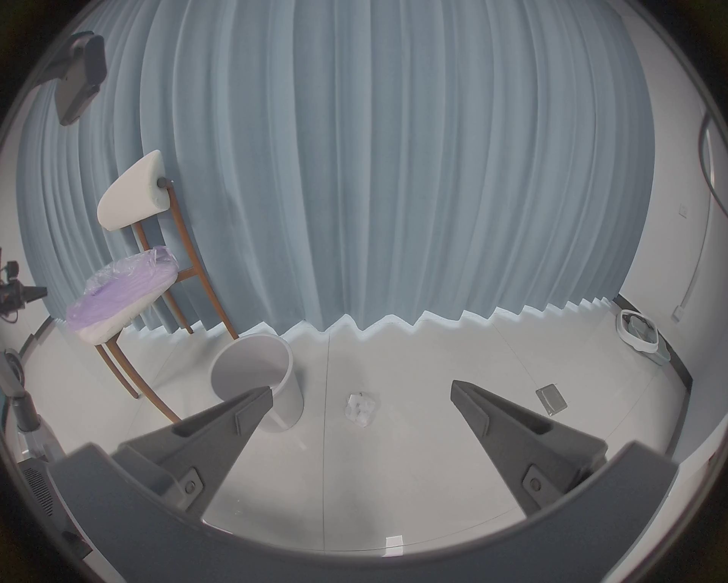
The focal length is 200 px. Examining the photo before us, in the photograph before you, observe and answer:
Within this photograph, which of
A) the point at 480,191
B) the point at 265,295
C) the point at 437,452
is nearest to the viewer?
the point at 437,452

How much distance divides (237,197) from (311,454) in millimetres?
749

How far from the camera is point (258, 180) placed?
501mm

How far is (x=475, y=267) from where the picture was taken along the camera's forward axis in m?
0.67

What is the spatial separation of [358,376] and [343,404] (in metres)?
0.11

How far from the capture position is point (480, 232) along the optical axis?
1.972ft

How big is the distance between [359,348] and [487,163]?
0.78 meters

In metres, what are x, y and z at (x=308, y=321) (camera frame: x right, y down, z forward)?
(-0.235, 0.124, 0.839)

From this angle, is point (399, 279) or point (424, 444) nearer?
point (424, 444)

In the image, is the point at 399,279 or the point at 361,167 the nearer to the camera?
the point at 361,167

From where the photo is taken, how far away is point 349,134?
0.45 meters

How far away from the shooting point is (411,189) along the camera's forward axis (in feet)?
1.80

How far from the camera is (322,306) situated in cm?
73.1

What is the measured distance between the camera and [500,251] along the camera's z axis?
640 mm

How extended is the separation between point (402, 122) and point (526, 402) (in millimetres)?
933

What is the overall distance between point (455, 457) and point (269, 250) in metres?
0.84

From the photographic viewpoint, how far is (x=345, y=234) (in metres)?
0.64

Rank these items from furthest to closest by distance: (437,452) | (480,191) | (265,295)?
(265,295) → (480,191) → (437,452)

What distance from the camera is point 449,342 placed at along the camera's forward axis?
731mm

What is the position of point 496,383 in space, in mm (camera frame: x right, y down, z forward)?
(460, 311, 558)

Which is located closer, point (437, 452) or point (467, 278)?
point (437, 452)

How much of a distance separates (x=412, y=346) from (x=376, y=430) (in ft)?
1.11

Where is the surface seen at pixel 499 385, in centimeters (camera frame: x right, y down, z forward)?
(46.9, 31.6, 55.0)
